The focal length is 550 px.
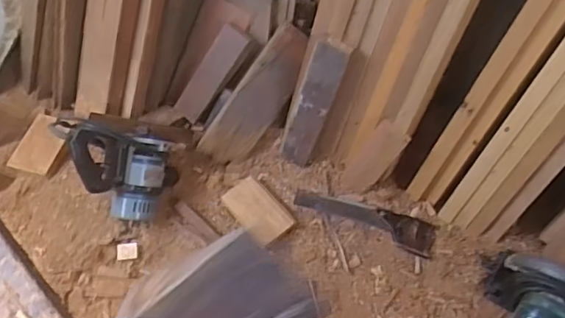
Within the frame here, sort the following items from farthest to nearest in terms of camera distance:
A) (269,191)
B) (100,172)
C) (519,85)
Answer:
1. (269,191)
2. (100,172)
3. (519,85)

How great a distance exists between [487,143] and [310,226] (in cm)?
45.4

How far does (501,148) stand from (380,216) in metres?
0.339

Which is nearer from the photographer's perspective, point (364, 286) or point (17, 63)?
point (364, 286)

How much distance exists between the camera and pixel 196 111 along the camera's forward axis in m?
1.443

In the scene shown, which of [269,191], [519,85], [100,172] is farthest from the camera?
[269,191]

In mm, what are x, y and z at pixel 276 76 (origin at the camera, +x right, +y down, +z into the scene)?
(-13, -197, 1332)

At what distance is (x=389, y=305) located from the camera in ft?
4.305

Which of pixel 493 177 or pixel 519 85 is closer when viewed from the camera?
pixel 519 85

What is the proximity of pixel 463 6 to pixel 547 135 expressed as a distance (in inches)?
12.04

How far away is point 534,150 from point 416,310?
0.458 m

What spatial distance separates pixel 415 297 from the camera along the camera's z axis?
1312mm

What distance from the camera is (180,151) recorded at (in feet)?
4.677

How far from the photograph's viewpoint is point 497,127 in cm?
113.9

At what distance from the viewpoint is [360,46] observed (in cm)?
118.6

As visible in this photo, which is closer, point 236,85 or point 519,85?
point 519,85

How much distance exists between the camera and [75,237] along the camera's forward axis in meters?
1.286

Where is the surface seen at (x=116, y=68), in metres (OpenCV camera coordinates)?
(-0.402, -0.218, 1.343)

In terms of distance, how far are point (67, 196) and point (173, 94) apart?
14.67 inches

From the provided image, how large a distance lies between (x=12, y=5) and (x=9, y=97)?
25.6cm

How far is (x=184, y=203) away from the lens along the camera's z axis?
134.5cm

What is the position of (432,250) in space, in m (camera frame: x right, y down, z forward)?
(0.366, 0.224, 1.356)

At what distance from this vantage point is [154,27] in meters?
1.294
